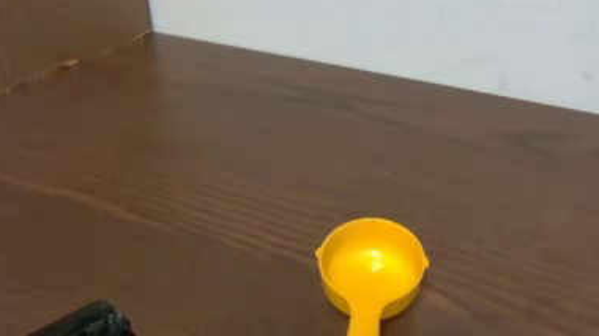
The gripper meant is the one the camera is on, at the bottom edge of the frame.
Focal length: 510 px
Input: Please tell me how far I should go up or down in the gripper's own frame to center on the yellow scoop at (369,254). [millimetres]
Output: down: 131
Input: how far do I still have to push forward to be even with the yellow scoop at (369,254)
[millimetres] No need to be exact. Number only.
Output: 196
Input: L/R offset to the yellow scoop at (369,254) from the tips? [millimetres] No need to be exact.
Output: left: 3
